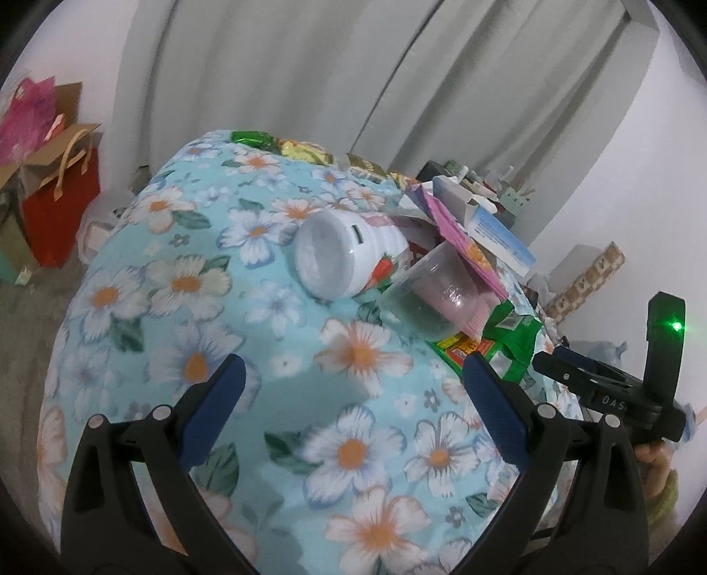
Q: ok so pixel column 378, row 51 and pixel column 501, row 270, which one is further away from the camera in this shot
A: Pixel column 378, row 51
Q: So which is further, pixel column 528, row 181 or pixel column 140, row 177?
A: Pixel column 528, row 181
Q: distance camera pixel column 423, row 65
A: ~801 millimeters
Q: Looking at this photo, is pixel column 226, row 391 farther from the camera than pixel column 575, row 201?
A: No
